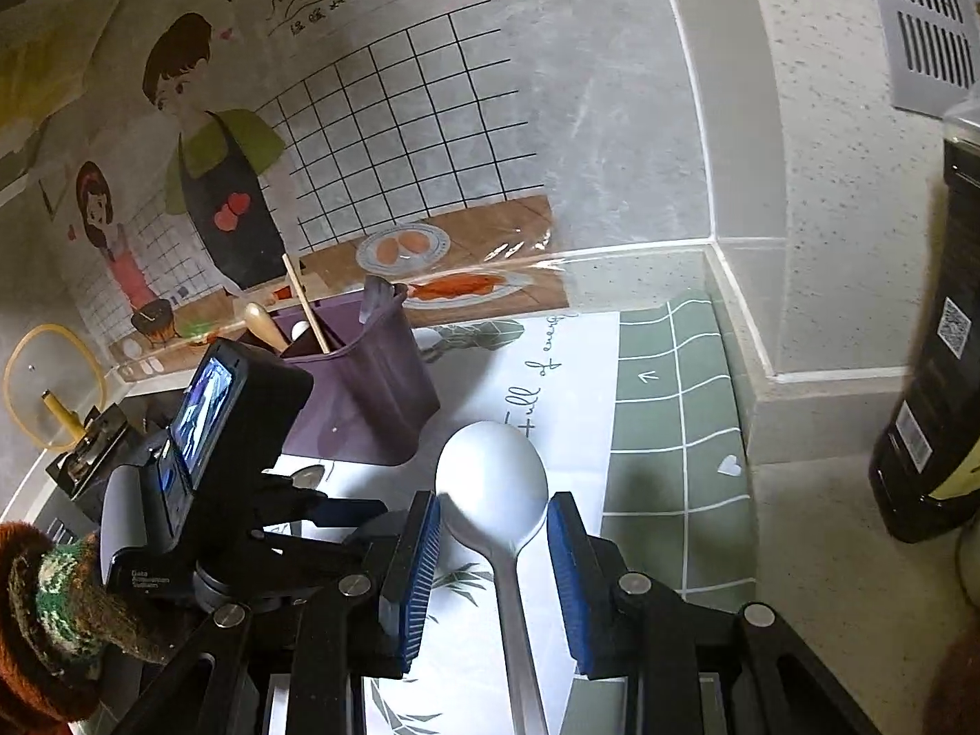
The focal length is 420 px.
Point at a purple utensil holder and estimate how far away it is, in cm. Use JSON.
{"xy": [374, 396], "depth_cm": 27.4}
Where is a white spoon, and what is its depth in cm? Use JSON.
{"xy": [493, 486], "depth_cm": 12.2}
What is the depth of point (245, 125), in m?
0.346
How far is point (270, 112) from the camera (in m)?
0.333
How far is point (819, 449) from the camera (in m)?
0.199
